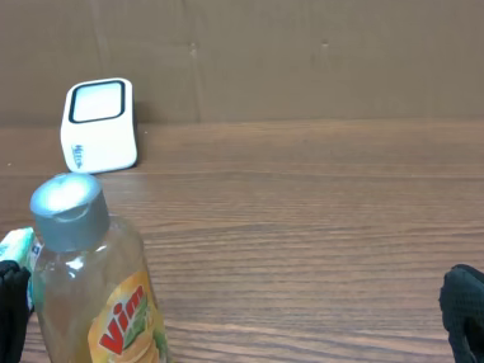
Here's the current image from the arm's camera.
In this wrist-cam shot, is the bottle @ [94, 300] right of the fingers?
Options: Yes | No
No

Along the approach axis, how far is the bottle @ [94, 300] ahead of the jaws?
Options: 0.069 m | 0.032 m
0.069 m

camera view, up or down, to get the fingers pointed at the bottle @ [94, 300]
Options: down | up
down

